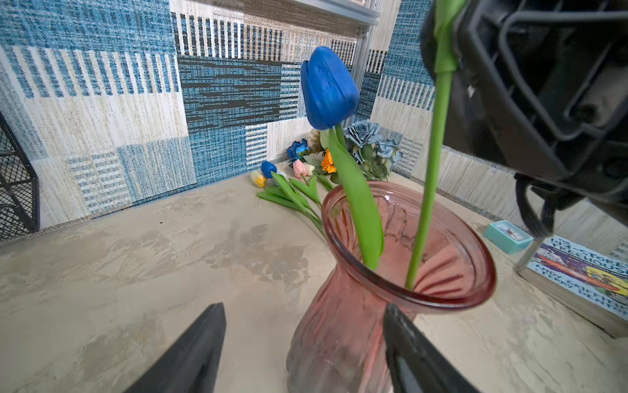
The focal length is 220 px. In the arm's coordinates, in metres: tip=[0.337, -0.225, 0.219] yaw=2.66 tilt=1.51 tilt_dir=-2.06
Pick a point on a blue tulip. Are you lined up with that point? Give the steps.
Blue tulip: pixel (328, 88)
Where the gripper would land if it went straight down: below the image
Offset right in the image: about 0.008 m
Offset up in the image: about 0.073 m
Image right, in the arm's axes = (cos(yaw), sin(yaw)) = (cos(2.66), sin(2.66)) = (-0.886, 0.463)
Image up, in the arm's axes = (-sin(yaw), cos(yaw)) = (-0.463, -0.886)
Move = offset right * image right + offset up * image up = 0.008 * (-0.886, 0.463) + 0.073 * (-0.463, -0.886) = (-0.041, -0.061) m
New position = tip + move = (0.337, -0.225) + (-0.041, -0.061) = (0.296, -0.286) m
Length of the move = sqrt((-0.041)^2 + (-0.061)^2) = 0.073 m
Lined up (within 0.02 m)? 0.073 >= 0.02, so no
